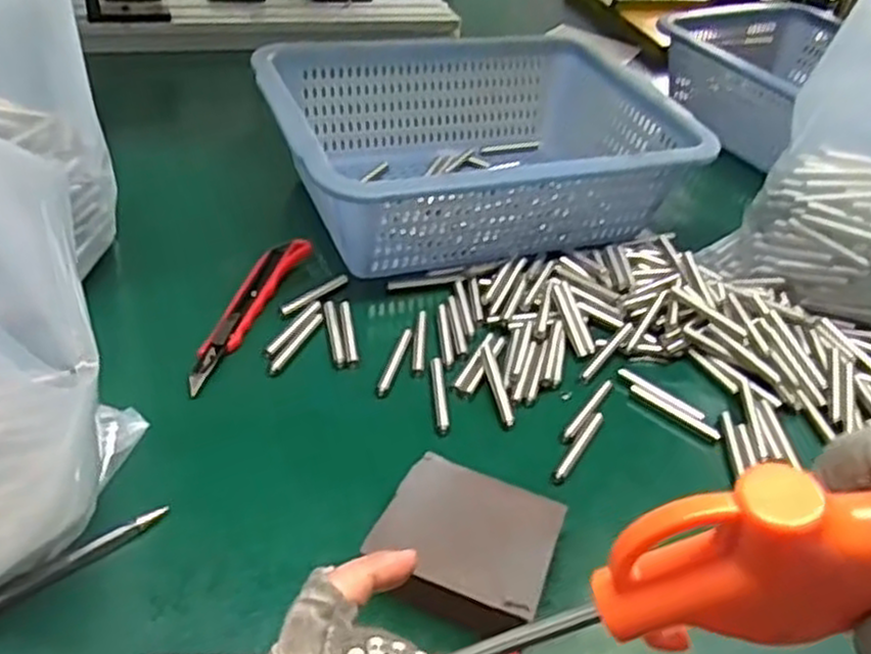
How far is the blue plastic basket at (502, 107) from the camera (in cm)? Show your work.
Edge pixels: (292, 160), (721, 148)
True span ≈ 33.8 cm
Span in the image = √((721 - 292)² + (160 - 148)²) = 429 px
Focal length ≈ 790 px
Distance = focal length · true span / span in the image = 790 · 33.8 / 429 = 62.2 cm
